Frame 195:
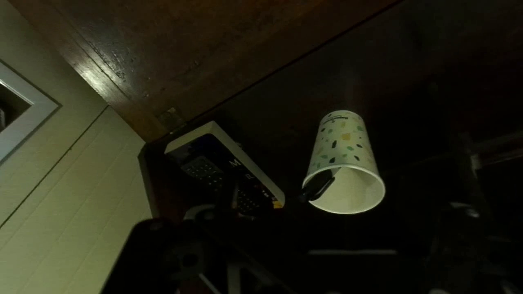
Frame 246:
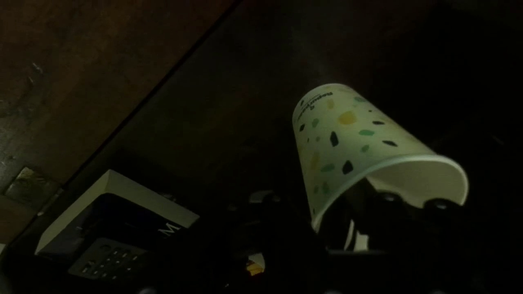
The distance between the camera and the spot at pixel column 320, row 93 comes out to 23 centimetres.
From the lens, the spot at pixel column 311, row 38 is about 21 centimetres away.
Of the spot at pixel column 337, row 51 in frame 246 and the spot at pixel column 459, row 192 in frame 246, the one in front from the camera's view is the spot at pixel column 459, row 192 in frame 246.
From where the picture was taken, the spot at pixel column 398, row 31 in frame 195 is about 31 centimetres away.
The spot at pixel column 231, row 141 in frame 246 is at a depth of 26 centimetres.
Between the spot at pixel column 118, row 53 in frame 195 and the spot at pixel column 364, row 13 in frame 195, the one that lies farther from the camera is the spot at pixel column 118, row 53 in frame 195.
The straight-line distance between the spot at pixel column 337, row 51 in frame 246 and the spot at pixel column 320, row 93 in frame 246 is 3 centimetres.
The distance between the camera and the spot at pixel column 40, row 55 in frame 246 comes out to 19 centimetres.
